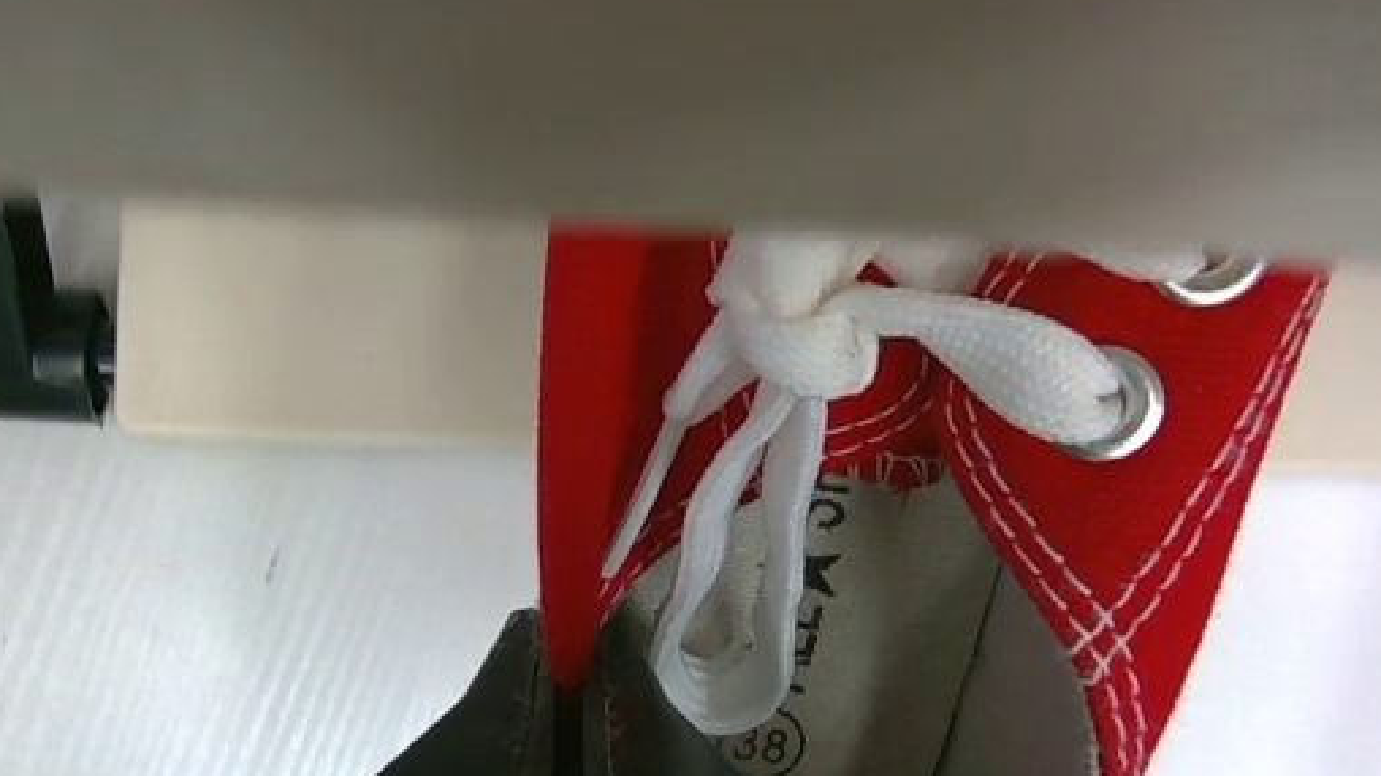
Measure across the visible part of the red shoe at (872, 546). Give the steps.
True size ≈ 7.2 cm
Edges: (541, 530), (1221, 564)
Apparent size = √((1221 − 541)² + (564 − 530)²) = 681 px
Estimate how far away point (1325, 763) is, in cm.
29.3
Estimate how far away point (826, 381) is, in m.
0.103
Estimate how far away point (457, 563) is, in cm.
23.7
